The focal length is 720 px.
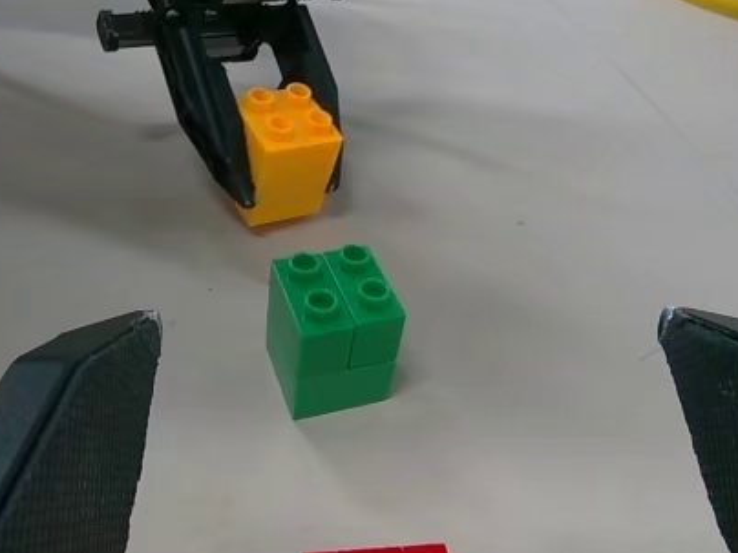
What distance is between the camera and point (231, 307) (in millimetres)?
242

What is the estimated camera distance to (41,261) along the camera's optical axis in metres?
0.243

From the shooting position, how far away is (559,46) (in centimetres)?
44.8

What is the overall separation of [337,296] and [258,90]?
0.330 feet

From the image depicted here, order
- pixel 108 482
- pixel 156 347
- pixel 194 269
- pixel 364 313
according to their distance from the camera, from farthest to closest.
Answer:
pixel 194 269 > pixel 364 313 > pixel 156 347 > pixel 108 482

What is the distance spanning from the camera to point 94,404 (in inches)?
3.01

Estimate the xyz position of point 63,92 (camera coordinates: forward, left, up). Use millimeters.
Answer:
(319, 138, 83)

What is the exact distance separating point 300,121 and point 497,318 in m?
0.099

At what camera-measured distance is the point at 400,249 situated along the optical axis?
0.278 metres

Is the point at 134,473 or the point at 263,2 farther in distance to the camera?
the point at 263,2

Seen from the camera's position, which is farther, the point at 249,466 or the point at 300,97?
the point at 300,97

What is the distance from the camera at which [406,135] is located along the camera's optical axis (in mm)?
336

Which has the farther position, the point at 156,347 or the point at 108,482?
the point at 156,347

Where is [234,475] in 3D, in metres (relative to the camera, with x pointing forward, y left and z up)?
(0.199, 0.037, -0.054)

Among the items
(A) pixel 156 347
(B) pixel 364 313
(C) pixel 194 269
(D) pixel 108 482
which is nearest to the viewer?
(D) pixel 108 482

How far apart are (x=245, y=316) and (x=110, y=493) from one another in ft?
0.527

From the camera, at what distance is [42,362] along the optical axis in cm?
7.6

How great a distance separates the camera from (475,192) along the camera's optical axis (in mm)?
313

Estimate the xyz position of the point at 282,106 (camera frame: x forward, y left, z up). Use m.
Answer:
(0.261, 0.032, 0.062)

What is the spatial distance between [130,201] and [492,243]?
140 millimetres

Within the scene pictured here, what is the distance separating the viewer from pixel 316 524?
7.55 inches

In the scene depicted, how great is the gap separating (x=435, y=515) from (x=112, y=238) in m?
0.146

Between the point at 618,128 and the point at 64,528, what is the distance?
36.3 cm
